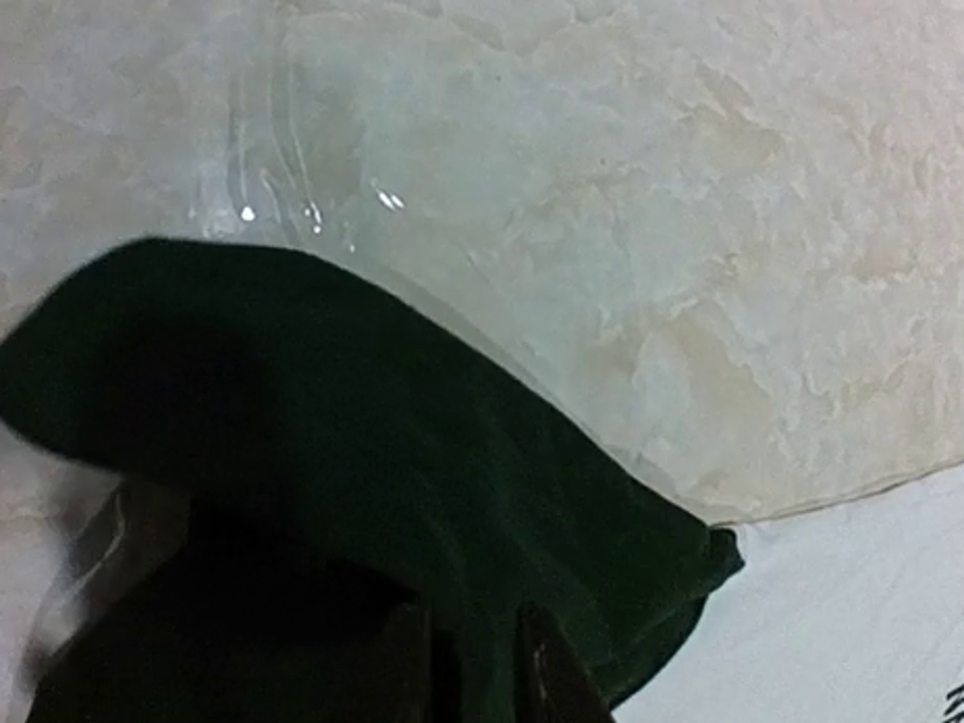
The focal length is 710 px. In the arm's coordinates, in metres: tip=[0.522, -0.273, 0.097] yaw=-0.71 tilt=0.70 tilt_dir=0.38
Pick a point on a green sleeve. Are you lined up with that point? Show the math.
Green sleeve: at (333, 445)
Going straight down, the gripper lands at: (359, 537)
Error right in the picture ~ -0.006 m
Error up in the picture ~ 0.022 m
Picture right, in the arm's axes = (cos(yaw), sin(yaw)) = (cos(-0.71), sin(-0.71)) = (0.758, -0.652)
Picture up, in the arm's axes = (-sin(yaw), cos(yaw)) = (0.652, 0.758)
Move = error right * picture right + error up * picture up = -0.006 * (0.758, -0.652) + 0.022 * (0.652, 0.758) = (0.010, 0.021) m
New position = tip + move = (0.522, -0.273) + (0.010, 0.021) = (0.532, -0.252) m
Length of the move = sqrt(0.010**2 + 0.021**2) = 0.023 m
Lined up (within 0.02 m)? 0.023 >= 0.02, so no
